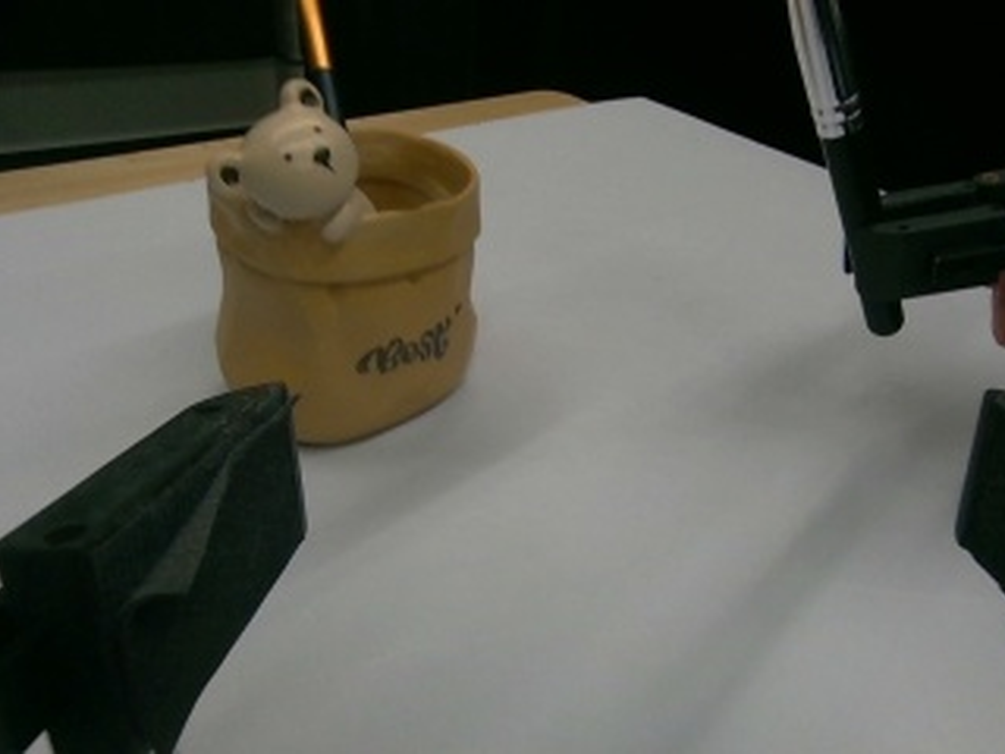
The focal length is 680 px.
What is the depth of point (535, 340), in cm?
28.4
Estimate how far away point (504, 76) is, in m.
1.485
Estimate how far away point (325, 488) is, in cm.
20.5
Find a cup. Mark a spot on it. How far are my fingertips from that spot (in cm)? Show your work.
Where the fingertips would meet: at (618, 423), depth ≈ 11.4 cm
Cup: at (340, 309), depth ≈ 18.9 cm
Forward = object depth − fingertip depth = 18.9 − 11.4 = 7.5 cm
Right of the fingertips ≈ -7.1 cm
Down from the fingertips ≈ -2.7 cm
Total distance = √(forward² + right² + down²) = √(7.5² + (-7.1)² + (-2.7)²) = 10.7 cm
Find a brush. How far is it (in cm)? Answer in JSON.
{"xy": [830, 95], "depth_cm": 18.2}
